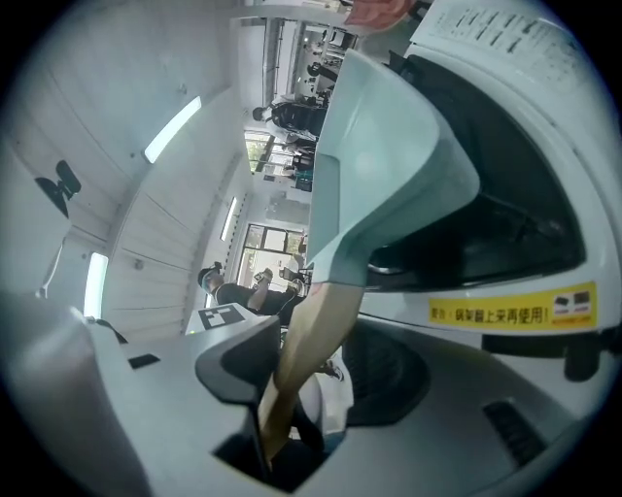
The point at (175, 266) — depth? Approx. 200 cm
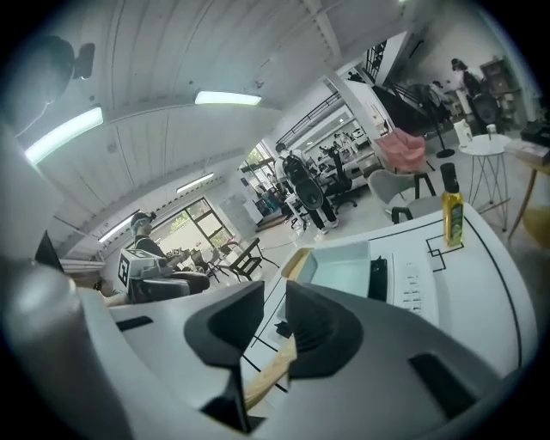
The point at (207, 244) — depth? Approx. 450 cm
